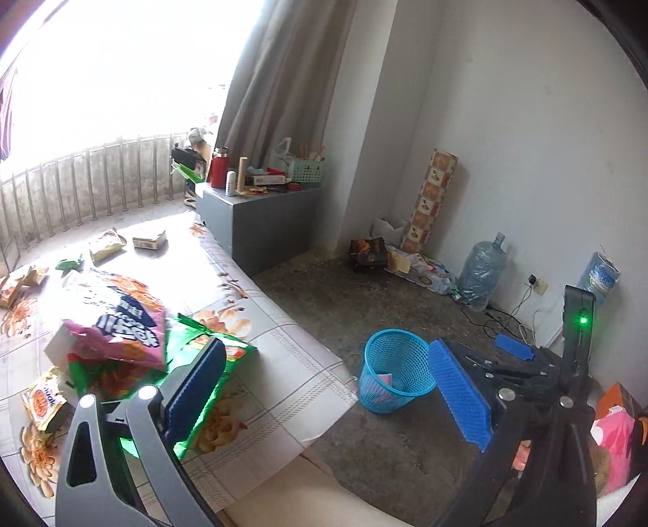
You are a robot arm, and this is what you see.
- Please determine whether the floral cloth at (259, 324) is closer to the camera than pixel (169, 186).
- Yep
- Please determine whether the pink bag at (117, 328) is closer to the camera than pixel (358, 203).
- Yep
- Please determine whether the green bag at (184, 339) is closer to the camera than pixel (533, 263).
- Yep
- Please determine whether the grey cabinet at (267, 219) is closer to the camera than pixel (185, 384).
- Nope
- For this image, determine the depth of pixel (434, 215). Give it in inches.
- I'd say 56.4 in.
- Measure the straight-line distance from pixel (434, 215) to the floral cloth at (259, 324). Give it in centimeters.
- Somewhere around 140.3 cm.
